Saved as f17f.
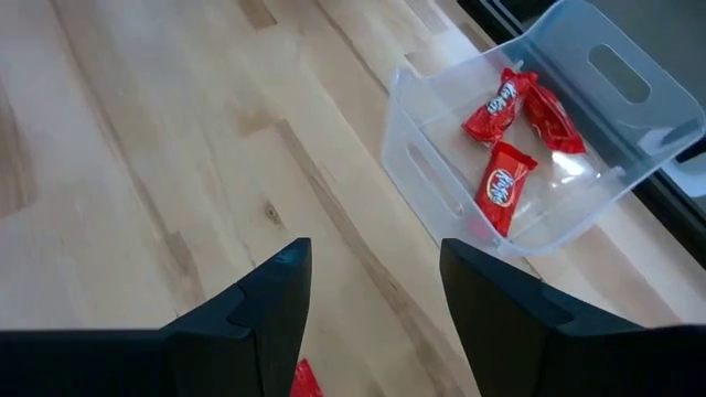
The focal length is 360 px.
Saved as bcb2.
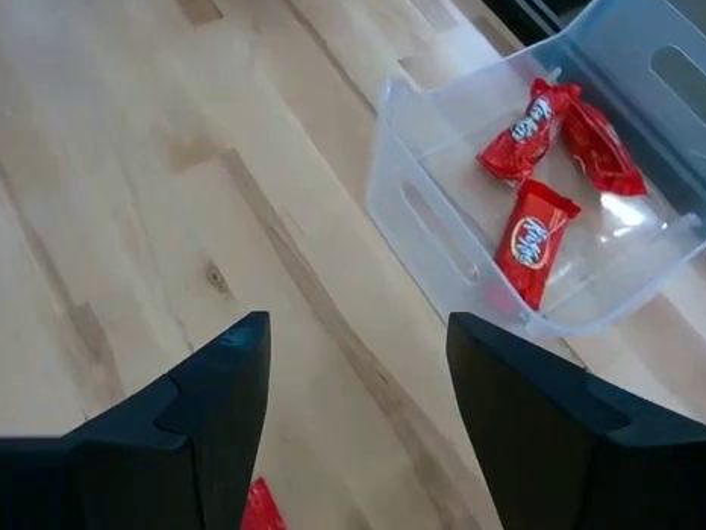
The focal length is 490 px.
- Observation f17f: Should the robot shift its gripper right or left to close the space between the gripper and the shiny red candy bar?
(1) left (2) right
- 2
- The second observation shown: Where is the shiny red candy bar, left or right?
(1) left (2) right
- 2
